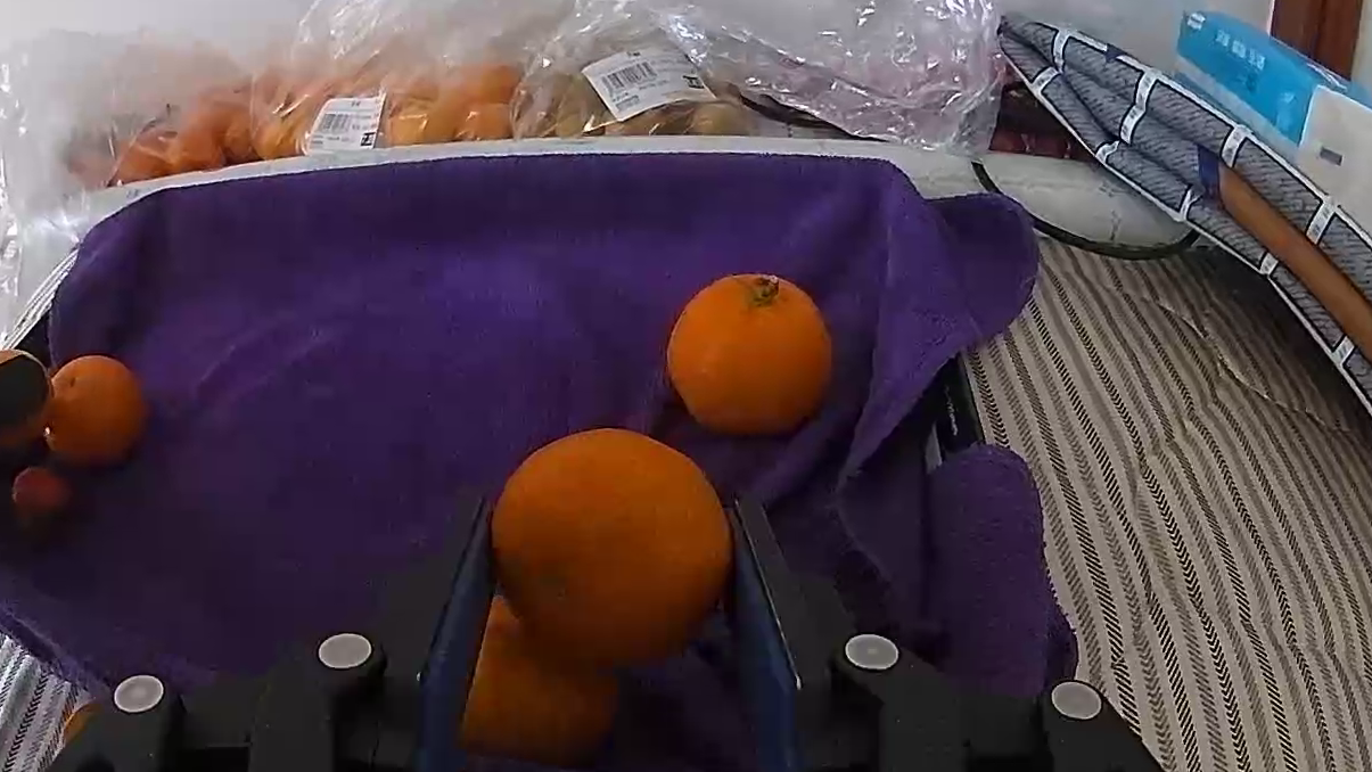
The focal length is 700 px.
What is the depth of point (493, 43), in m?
0.346
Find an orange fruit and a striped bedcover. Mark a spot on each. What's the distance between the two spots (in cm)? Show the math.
Orange fruit: at (609, 528), depth ≈ 10.2 cm
Striped bedcover: at (1198, 410), depth ≈ 16.8 cm
Gap across the image ≈ 19.3 cm
Depth gap = 16.8 - 10.2 = 6.6 cm
Total distance = sqrt(gap across the image^2 + depth gap^2) = sqrt(19.3^2 + 6.6^2) = 20.4 cm
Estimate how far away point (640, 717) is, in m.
0.127
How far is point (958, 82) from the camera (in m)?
0.221
